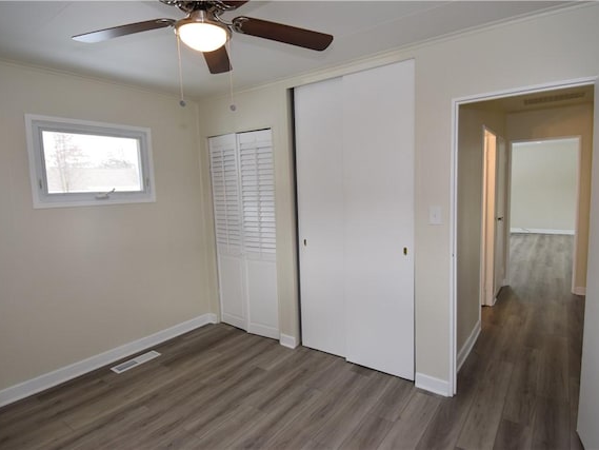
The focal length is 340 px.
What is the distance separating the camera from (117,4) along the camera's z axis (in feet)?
5.72

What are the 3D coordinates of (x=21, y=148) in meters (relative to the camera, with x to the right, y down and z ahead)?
(-2.05, -0.57, 2.57)

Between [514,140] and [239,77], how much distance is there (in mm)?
3798

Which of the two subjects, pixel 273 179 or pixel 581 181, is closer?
pixel 273 179

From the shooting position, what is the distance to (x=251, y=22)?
1431 millimetres

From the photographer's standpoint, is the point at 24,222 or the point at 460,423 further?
the point at 24,222

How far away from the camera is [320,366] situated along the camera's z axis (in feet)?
9.55

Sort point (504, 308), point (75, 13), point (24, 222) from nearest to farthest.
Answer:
point (75, 13) → point (24, 222) → point (504, 308)

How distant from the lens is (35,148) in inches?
104

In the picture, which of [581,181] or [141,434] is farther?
[581,181]

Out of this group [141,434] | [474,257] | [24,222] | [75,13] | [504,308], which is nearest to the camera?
[75,13]

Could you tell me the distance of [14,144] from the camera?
2541 millimetres

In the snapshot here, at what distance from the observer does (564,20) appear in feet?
5.97

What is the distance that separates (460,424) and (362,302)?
104cm

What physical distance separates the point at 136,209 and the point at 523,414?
3.46 meters

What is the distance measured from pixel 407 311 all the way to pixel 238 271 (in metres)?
1.85

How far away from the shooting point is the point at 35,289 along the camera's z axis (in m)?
2.67

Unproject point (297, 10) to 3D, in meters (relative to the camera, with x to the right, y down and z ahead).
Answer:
(-0.01, -1.15, 1.83)

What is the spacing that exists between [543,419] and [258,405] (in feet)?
6.11

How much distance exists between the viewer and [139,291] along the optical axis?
10.9 ft

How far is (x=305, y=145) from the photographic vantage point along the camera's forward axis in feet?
10.0

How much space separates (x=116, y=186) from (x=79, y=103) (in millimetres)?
717

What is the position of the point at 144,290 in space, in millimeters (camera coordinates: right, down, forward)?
(-1497, 633, 3350)
